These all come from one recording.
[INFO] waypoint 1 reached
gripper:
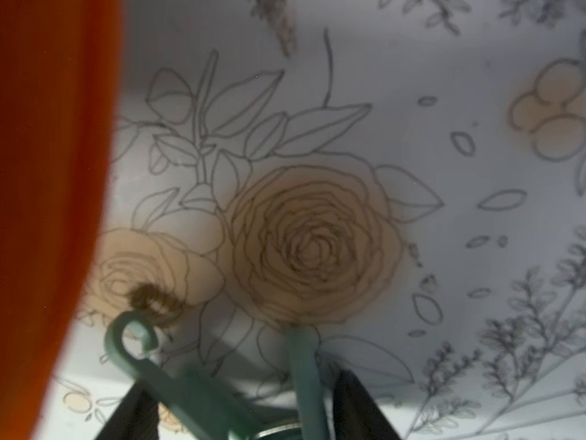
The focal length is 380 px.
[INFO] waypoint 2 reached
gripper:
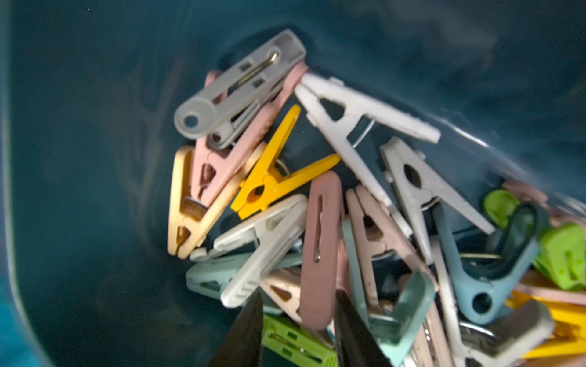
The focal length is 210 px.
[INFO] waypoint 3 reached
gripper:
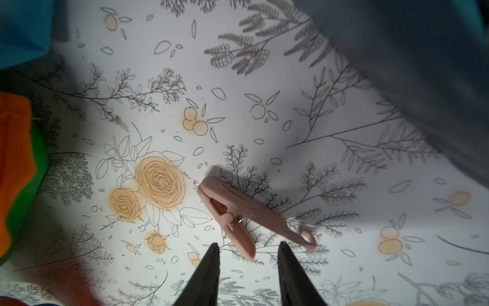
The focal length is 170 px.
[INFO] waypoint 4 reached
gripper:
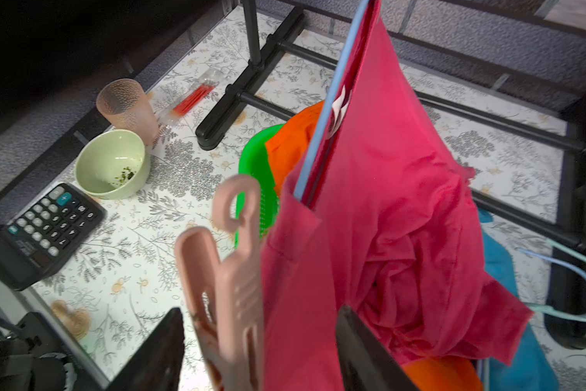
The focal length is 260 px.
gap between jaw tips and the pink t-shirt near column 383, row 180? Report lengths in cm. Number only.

27.2

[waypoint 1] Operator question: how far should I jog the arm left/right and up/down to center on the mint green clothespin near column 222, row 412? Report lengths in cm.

left 0.6, down 0.8

